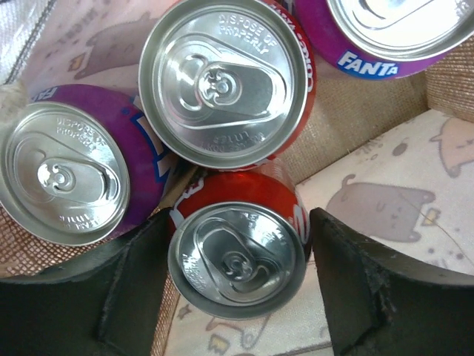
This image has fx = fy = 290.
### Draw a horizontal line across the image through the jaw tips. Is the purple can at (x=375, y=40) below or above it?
In the image, the purple can at (x=375, y=40) is above the jaw tips.

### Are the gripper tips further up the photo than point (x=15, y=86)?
No.

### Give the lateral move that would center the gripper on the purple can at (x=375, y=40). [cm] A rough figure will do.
The left/right displacement of the purple can at (x=375, y=40) relative to the tool tip is 4 centimeters to the right.

